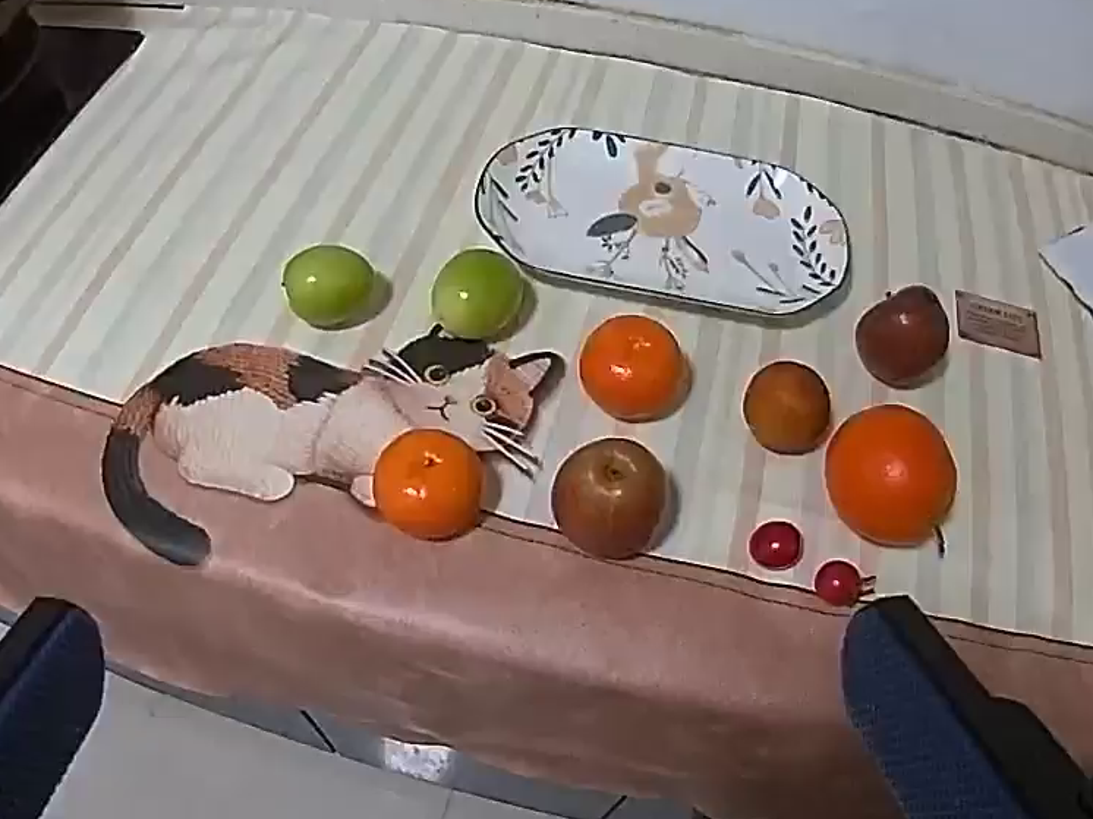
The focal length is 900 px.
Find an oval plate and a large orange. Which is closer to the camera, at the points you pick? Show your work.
Oval plate: pixel (589, 208), depth ~ 67.5 cm
Large orange: pixel (890, 472), depth ~ 47.2 cm
Comparison: 47.2 < 67.5
Closer to the camera: large orange
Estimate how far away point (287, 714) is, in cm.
106.6
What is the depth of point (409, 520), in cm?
49.7
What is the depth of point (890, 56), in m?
0.728
